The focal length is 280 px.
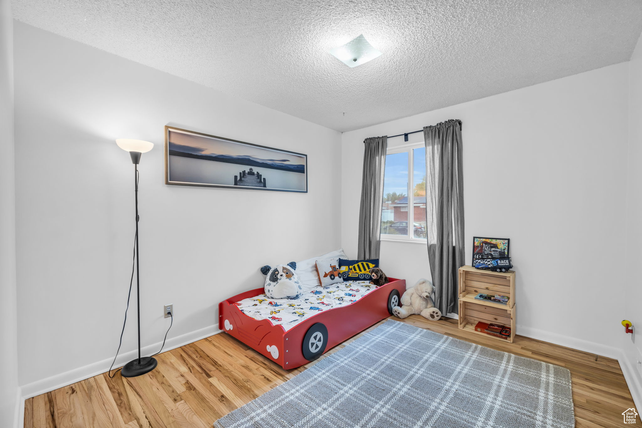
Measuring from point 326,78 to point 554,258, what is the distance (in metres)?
2.68

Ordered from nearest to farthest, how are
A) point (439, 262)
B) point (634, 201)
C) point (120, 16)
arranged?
point (120, 16), point (634, 201), point (439, 262)

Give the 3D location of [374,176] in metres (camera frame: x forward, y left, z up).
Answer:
(3.86, -0.74, 0.52)

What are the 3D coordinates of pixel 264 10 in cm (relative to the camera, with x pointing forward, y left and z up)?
(168, 34, 122)

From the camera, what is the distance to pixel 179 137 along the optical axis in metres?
2.52

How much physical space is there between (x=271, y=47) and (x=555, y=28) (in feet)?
6.32

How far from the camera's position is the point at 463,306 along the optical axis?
2.93 m

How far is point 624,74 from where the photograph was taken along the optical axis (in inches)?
89.4

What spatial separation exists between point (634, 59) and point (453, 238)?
1994 mm

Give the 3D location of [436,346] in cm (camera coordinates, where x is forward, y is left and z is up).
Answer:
(255, -106, -121)

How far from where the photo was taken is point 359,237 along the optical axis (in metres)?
4.02

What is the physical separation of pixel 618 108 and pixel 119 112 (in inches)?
160

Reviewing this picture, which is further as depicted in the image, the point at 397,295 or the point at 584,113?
the point at 397,295

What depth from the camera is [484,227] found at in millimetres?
3002

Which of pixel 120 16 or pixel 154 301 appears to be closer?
pixel 120 16

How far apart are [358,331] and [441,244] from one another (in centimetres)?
137

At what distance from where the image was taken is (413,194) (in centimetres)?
360

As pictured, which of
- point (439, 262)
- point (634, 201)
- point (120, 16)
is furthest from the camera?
point (439, 262)

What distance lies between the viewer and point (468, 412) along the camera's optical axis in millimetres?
1712

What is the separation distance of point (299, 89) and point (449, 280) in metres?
2.62

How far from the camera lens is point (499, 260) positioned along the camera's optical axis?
2.74 meters

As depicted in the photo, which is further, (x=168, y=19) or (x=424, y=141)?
(x=424, y=141)

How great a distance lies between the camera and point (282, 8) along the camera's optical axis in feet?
5.44
